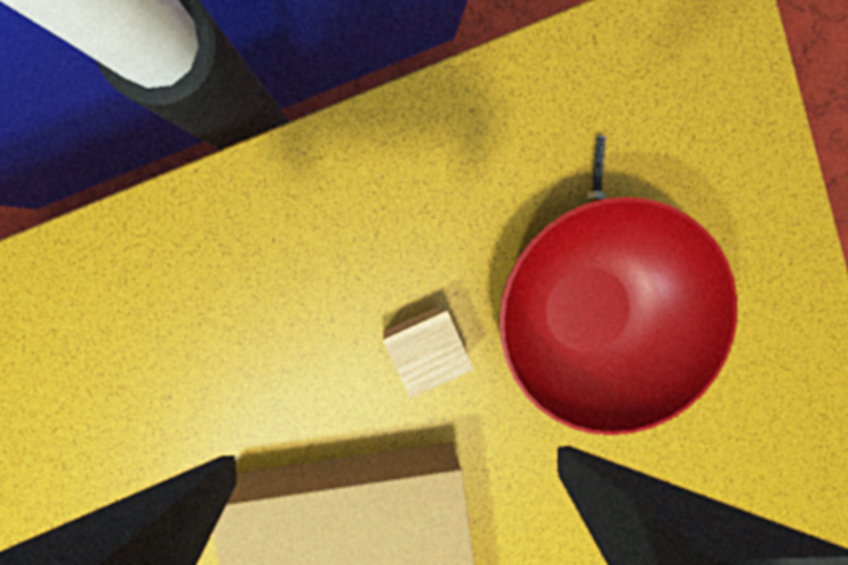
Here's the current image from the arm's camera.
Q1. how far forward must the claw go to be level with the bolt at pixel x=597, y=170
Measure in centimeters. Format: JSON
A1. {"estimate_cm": 23.3}

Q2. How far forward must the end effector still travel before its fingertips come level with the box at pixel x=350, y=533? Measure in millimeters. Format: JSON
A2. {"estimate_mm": 193}

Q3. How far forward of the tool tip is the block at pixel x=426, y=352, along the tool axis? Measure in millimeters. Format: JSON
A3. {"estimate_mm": 207}

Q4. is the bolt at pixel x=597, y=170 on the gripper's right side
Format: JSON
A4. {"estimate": true}

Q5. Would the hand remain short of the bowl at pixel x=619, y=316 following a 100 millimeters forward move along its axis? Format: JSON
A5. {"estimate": true}

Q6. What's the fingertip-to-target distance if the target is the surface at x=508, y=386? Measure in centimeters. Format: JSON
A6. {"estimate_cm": 26.8}

